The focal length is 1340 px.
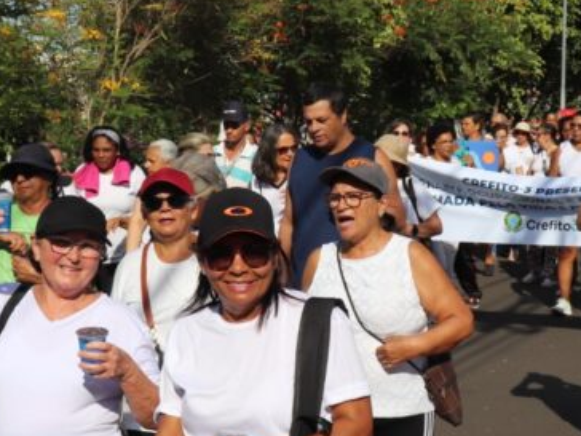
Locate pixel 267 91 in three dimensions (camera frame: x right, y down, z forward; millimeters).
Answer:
(-417, -2340, 24949)

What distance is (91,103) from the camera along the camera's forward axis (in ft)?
59.0

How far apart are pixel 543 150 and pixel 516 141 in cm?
40

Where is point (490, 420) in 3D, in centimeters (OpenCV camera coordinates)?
(132, 133, 873)

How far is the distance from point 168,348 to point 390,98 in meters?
27.4

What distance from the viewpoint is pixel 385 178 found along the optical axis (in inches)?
178

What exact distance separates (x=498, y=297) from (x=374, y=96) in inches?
644

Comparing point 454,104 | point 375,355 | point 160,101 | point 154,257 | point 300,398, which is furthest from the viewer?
point 454,104

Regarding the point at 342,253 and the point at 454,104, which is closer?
the point at 342,253

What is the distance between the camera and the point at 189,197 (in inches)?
212

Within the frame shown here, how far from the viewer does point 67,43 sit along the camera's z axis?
1798 centimetres

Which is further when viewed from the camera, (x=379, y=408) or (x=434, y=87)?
(x=434, y=87)

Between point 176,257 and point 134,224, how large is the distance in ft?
3.86

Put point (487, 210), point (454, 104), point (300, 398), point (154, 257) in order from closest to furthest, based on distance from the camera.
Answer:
1. point (300, 398)
2. point (154, 257)
3. point (487, 210)
4. point (454, 104)

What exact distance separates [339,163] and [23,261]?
179 cm

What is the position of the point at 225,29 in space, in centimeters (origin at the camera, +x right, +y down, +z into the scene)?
(-102, -301, 2154)

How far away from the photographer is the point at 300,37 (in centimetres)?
2455

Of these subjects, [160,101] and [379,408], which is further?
[160,101]

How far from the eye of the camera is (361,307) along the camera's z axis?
15.1 feet

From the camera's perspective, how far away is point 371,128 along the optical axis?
31710 millimetres

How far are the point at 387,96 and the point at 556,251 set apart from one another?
14.4 meters

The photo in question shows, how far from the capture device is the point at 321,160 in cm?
581

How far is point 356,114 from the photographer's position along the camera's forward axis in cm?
3049
